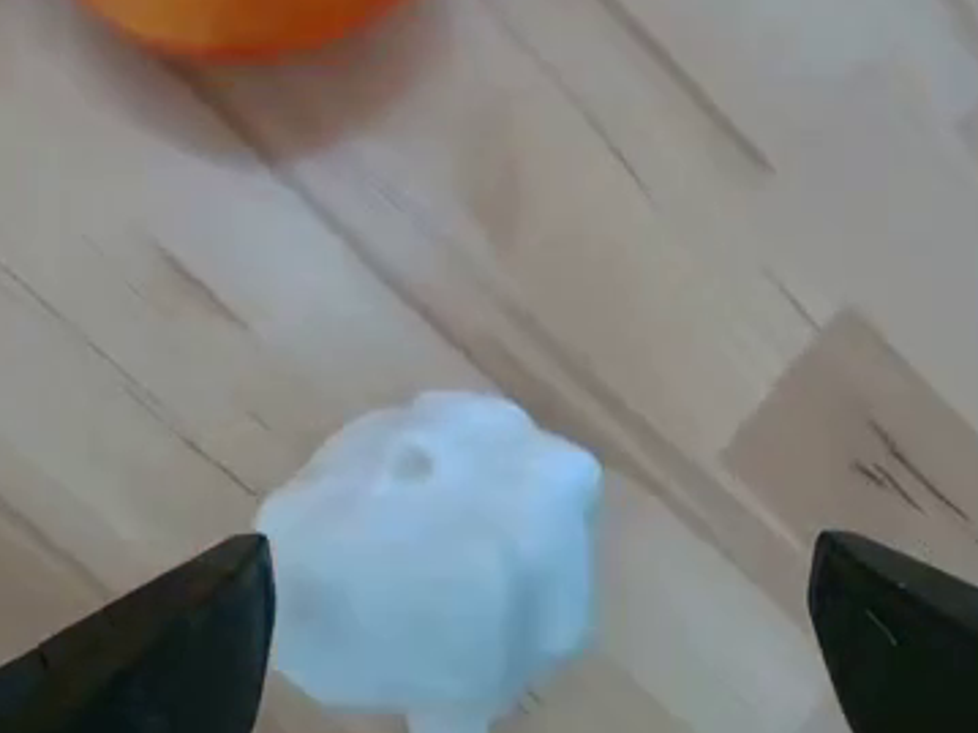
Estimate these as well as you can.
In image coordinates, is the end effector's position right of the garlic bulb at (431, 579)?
yes

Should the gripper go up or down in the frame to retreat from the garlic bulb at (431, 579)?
up

